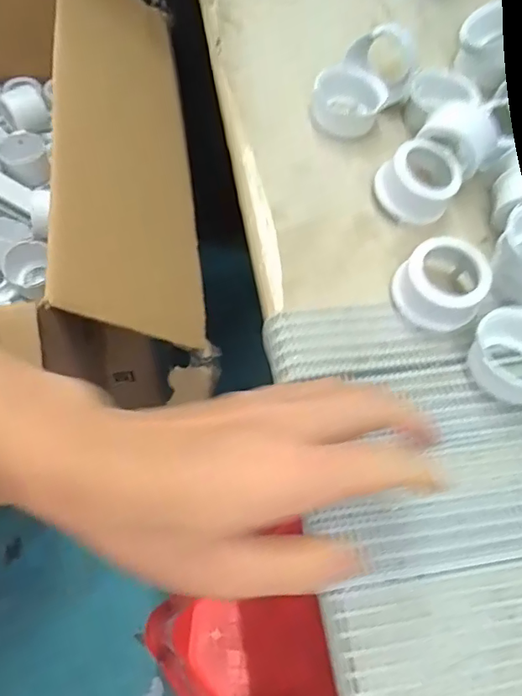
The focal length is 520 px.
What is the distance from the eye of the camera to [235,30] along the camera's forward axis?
1.467 ft

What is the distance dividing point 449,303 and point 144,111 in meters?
0.663

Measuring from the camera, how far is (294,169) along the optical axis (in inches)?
14.84

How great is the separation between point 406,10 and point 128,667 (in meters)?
0.968

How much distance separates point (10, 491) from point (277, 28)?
1.460 feet

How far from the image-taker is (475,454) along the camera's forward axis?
28.4 cm

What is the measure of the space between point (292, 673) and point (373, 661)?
10.71 inches

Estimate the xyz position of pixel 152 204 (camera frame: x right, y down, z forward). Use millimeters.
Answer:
(-197, -261, 939)

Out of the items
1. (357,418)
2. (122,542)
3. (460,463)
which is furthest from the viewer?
(460,463)

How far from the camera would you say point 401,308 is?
0.323 m

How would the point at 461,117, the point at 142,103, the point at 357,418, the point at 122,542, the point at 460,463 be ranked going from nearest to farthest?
1. the point at 122,542
2. the point at 357,418
3. the point at 460,463
4. the point at 461,117
5. the point at 142,103

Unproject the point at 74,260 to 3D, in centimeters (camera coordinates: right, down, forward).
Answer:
(-35.5, -16.7, 98.5)

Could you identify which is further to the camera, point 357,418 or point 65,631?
point 65,631

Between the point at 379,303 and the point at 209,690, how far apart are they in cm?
36.7

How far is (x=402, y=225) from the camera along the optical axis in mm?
358

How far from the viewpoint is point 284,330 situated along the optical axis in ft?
1.009

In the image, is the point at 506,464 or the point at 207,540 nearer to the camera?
the point at 207,540

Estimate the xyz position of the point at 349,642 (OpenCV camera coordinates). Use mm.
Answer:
(40, 134, 235)

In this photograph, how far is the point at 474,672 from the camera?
0.236m

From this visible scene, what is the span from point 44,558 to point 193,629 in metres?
0.538

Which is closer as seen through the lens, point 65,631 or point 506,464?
point 506,464

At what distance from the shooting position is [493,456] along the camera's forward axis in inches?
11.22

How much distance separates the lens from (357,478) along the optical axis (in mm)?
183
